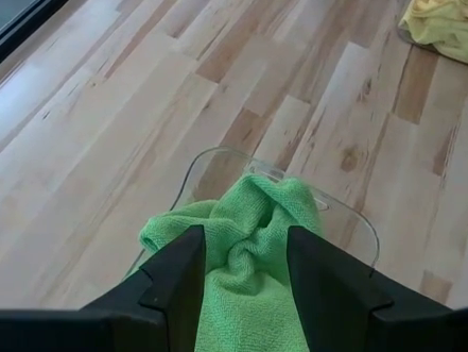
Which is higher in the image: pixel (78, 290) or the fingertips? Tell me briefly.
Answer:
In the image, the fingertips appear higher than pixel (78, 290).
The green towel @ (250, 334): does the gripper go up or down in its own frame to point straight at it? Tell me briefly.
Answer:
Move the gripper down.
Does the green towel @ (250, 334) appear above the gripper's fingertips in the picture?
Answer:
No.
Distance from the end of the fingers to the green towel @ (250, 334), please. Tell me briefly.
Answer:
Roughly 5.9 inches.
